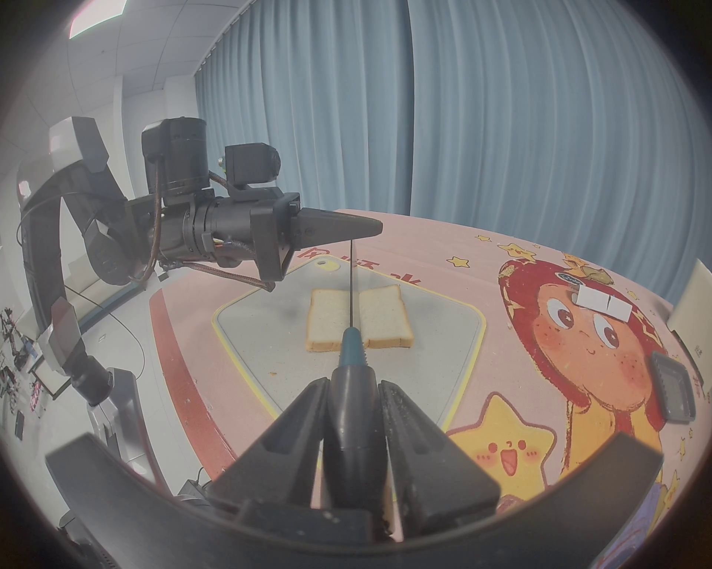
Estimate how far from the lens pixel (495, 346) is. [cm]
15.0 cm.
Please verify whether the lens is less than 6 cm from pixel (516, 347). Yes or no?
No.
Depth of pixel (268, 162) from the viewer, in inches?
4.7 in.
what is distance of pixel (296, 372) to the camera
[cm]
14.3 cm.
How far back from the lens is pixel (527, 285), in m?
0.222 m.
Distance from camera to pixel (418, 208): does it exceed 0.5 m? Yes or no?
Yes.
